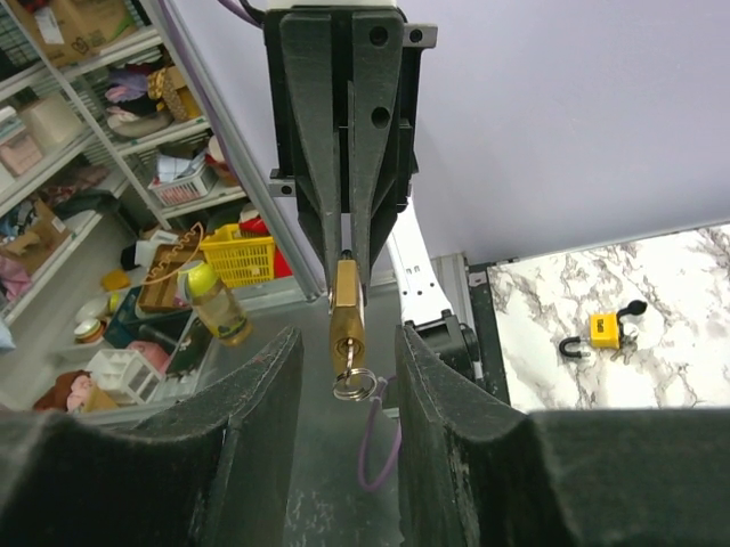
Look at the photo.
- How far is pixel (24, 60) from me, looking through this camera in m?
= 2.12
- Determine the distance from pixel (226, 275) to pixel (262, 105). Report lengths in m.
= 1.43
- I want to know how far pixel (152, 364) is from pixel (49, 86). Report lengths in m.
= 1.45
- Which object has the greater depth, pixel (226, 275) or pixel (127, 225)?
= pixel (127, 225)
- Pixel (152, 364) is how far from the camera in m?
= 1.93
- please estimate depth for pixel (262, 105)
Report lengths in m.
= 0.66
